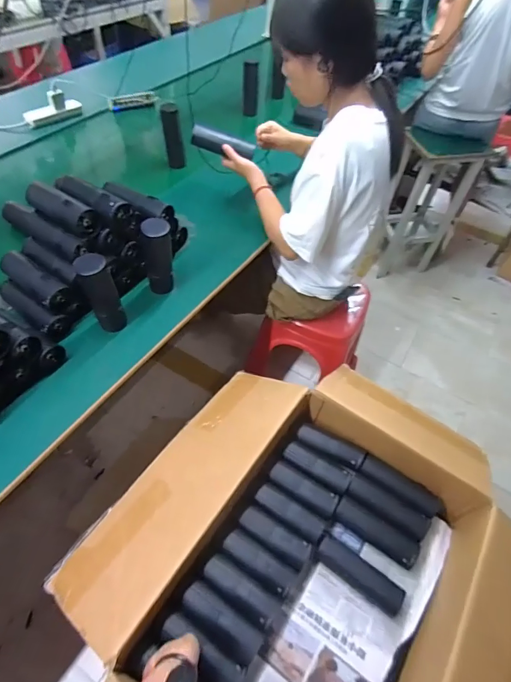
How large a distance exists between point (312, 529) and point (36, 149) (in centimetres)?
147.2

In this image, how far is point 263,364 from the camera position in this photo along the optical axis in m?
1.33

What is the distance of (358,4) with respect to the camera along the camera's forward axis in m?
0.75

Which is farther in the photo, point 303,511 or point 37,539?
point 37,539

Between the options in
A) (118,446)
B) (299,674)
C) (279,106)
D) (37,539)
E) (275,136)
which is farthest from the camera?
(279,106)

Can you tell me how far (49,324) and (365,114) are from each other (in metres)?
0.74

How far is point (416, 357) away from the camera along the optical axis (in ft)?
5.90

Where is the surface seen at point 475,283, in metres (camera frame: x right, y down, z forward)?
(1.063, -0.276, 1.952)

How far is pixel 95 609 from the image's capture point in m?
0.61

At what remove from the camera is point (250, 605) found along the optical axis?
65.5cm

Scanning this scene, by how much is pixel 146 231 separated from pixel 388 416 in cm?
62.0

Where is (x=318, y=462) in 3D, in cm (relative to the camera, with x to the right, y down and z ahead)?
(12.9, 25.2, 81.7)

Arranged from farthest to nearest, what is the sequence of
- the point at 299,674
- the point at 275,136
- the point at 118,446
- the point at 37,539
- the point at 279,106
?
the point at 279,106, the point at 118,446, the point at 37,539, the point at 275,136, the point at 299,674

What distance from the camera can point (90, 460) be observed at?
1339 millimetres

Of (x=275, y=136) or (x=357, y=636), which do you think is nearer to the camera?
(x=357, y=636)

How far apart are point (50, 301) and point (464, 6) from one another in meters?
1.64

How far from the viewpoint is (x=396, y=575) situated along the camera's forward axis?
2.440 ft

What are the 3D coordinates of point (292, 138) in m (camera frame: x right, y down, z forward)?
(0.099, -0.540, 1.074)

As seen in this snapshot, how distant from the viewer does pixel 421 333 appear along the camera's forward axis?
6.090ft

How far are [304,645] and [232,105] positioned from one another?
5.396ft

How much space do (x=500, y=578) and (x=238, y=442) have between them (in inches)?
19.78

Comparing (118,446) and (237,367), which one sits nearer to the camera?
(118,446)

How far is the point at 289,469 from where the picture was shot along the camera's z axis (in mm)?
804
